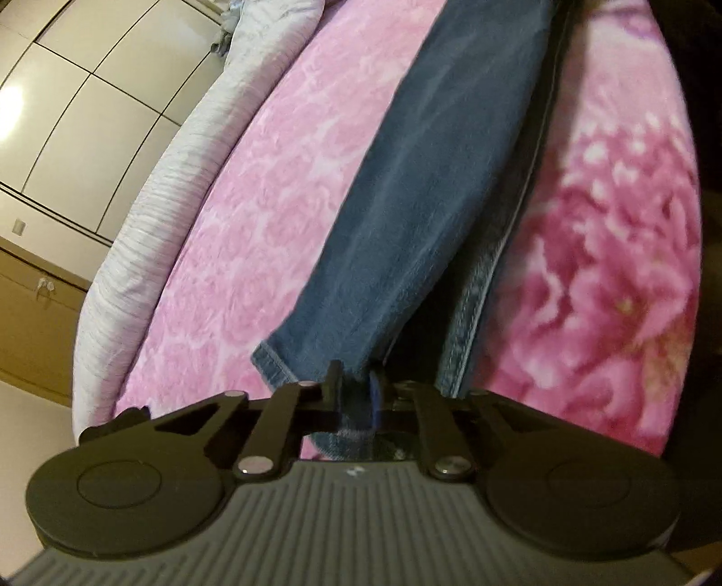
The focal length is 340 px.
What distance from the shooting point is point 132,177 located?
153.5 cm

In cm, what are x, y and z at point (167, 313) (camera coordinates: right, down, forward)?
(-38.8, 3.7, 61.9)

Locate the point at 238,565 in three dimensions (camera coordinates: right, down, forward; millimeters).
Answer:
(-18, 42, 38)

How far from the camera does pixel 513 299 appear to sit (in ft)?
0.542

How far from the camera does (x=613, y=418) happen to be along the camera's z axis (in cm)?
10.9

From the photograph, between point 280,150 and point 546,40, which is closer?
point 546,40

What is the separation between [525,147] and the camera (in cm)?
18.1

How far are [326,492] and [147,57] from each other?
228.0 cm

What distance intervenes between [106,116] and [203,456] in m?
2.120

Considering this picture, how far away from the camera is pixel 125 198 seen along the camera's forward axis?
154.1 cm

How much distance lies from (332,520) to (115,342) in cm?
80.2

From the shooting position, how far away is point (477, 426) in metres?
0.082

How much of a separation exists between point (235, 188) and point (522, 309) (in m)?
0.576

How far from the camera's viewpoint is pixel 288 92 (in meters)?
0.644

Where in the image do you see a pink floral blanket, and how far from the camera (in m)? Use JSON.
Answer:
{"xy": [253, 226], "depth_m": 0.465}

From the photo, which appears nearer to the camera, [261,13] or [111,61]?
[261,13]

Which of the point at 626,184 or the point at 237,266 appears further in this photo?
the point at 237,266

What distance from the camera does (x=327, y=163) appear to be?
1.262 feet
